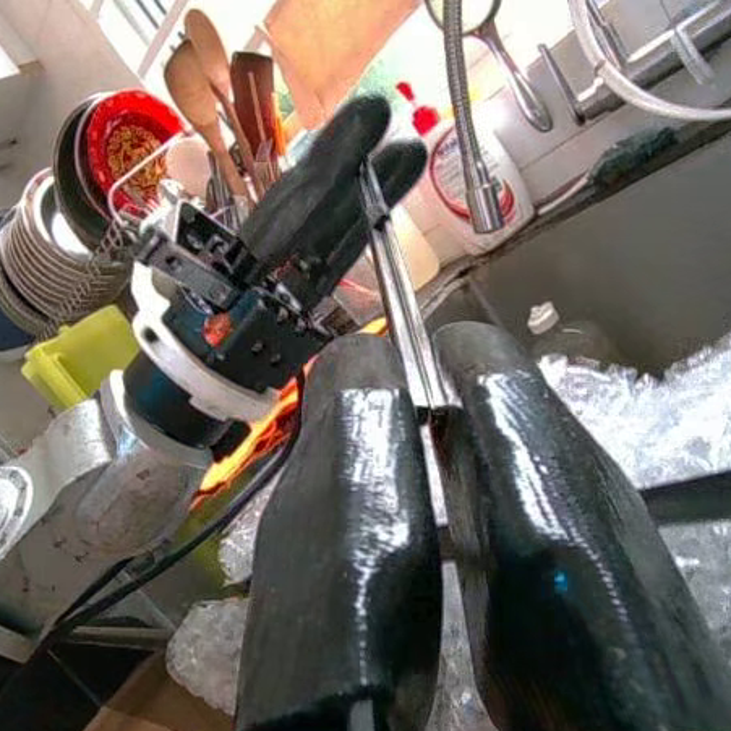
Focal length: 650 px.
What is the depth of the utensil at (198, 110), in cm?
64.1
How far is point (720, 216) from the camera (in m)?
0.505
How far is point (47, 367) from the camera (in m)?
0.578
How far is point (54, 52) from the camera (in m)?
0.835
